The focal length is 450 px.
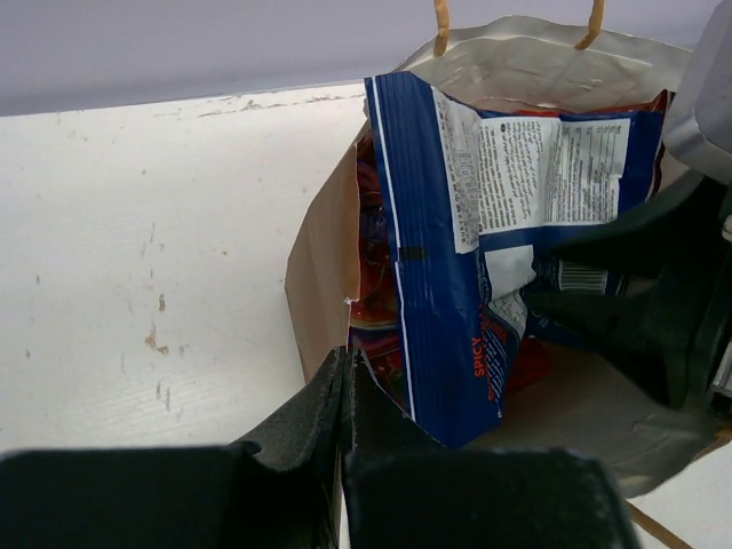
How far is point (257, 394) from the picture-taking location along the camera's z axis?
1.244ft

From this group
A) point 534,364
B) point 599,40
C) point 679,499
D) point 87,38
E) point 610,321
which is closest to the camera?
point 610,321

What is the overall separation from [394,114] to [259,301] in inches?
11.17

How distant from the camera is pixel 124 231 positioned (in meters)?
0.393

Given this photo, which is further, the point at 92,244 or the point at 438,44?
the point at 92,244

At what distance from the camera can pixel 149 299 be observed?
382 mm

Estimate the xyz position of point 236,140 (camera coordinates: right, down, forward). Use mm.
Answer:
(-135, -136, 436)

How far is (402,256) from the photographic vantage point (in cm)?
15.7

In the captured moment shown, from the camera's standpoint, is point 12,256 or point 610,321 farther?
point 12,256

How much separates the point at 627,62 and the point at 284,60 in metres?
0.339

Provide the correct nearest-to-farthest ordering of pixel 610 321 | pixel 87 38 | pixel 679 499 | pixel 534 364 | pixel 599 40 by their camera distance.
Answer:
pixel 610 321 → pixel 599 40 → pixel 534 364 → pixel 87 38 → pixel 679 499

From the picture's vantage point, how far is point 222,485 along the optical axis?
3.2 cm

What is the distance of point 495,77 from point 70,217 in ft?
1.215

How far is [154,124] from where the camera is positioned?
42.4 centimetres

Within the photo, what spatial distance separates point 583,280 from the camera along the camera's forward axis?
227mm

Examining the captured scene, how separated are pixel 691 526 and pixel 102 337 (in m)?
0.564

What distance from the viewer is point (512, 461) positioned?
33 mm

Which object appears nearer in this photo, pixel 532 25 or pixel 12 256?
pixel 532 25

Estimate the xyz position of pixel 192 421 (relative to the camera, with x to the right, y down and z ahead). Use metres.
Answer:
(-0.149, 0.118, 0.364)

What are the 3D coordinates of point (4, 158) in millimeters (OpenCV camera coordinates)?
(-327, -106, 390)

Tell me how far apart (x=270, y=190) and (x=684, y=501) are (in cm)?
50.1

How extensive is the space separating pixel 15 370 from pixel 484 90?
0.399 metres

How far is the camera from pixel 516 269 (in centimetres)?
21.7
